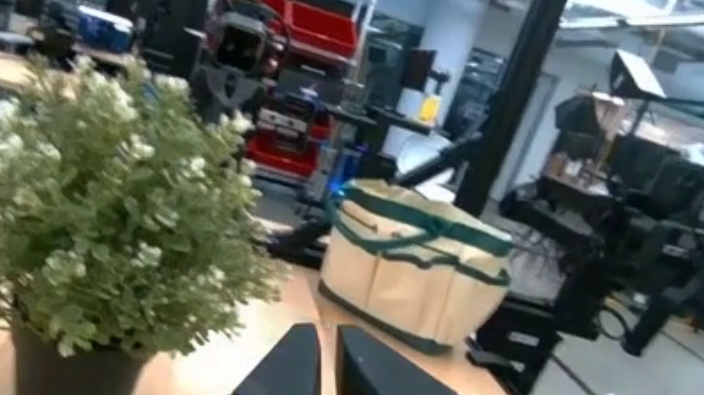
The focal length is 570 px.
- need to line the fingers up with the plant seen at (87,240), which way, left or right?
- Left
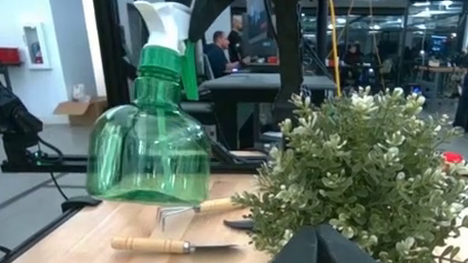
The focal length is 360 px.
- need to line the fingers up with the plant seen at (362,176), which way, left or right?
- Right
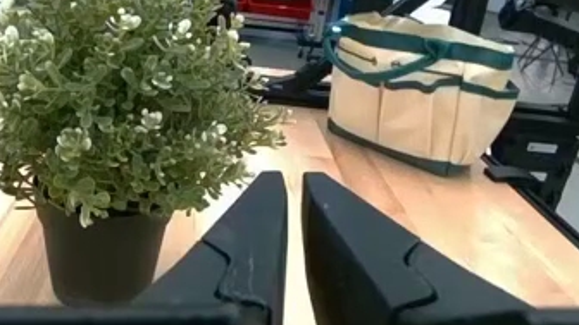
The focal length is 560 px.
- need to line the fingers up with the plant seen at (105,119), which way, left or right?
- Left
